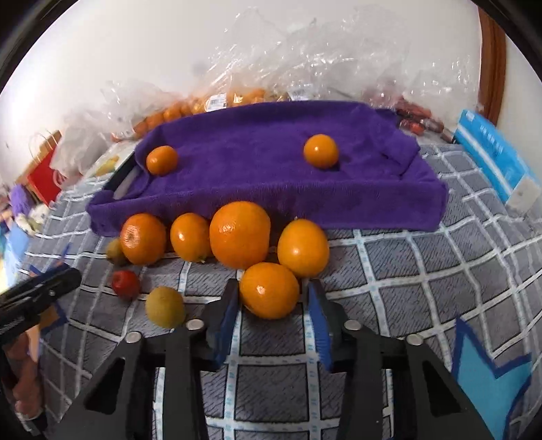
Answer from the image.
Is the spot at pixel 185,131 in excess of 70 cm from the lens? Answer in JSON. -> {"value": false}
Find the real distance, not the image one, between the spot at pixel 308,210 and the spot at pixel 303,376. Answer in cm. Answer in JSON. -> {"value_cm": 10}
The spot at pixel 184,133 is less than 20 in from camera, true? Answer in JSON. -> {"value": true}
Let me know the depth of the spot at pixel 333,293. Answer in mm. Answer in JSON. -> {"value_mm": 117}
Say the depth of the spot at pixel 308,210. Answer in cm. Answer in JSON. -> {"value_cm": 14}
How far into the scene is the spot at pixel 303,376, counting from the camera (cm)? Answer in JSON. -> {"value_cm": 8}
